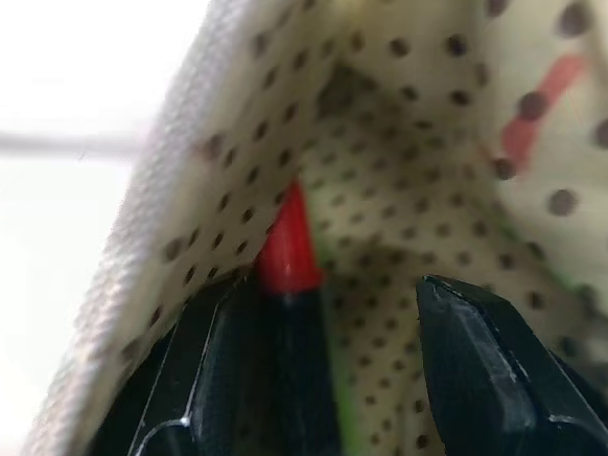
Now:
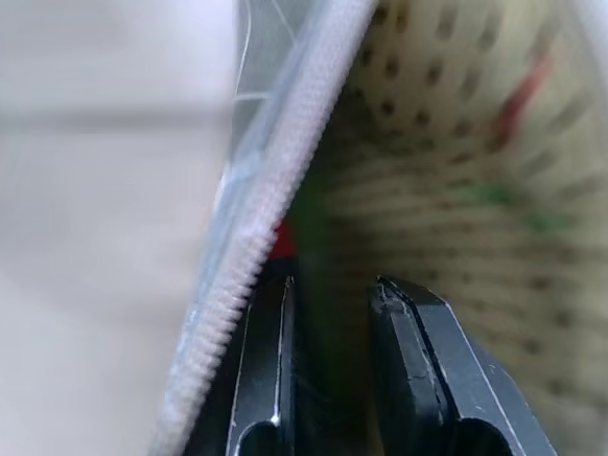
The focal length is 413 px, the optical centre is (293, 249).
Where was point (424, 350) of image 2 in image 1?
on the gripper
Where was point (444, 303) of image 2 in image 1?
on the gripper
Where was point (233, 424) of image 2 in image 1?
on the gripper
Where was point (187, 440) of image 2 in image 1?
on the gripper
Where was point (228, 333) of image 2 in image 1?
on the gripper
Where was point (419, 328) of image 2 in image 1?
on the gripper
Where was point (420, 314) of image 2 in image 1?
on the gripper
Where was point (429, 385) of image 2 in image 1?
on the gripper
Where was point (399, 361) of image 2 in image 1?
on the gripper
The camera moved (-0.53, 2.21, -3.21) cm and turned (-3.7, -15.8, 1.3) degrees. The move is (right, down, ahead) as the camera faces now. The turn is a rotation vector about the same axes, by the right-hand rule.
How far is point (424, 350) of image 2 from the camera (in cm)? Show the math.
Same point in image 1: it moves with the camera, so can't triangulate
Estimated depth ≈ 6.7 cm
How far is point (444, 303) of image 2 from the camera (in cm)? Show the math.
Same point in image 1: it moves with the camera, so can't triangulate
Estimated depth ≈ 7.7 cm
